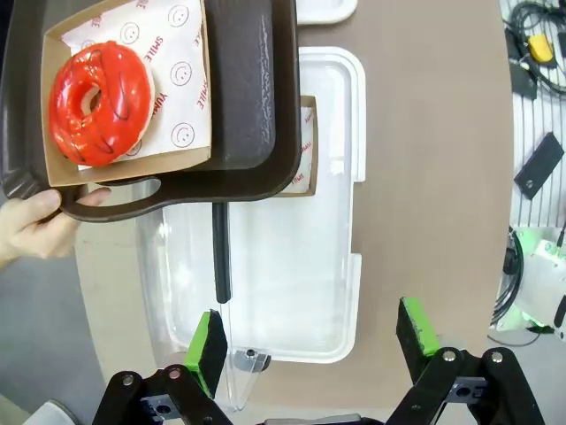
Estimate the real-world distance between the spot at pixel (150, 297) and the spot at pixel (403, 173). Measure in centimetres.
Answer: 43.1 cm
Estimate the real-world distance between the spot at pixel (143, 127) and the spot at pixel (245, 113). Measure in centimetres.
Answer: 7.1 cm
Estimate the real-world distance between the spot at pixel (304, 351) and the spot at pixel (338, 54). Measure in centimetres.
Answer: 43.8 cm
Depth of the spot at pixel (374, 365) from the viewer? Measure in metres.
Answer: 0.480 m
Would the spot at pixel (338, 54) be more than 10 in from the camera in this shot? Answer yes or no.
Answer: yes
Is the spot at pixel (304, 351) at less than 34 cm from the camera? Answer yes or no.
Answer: no
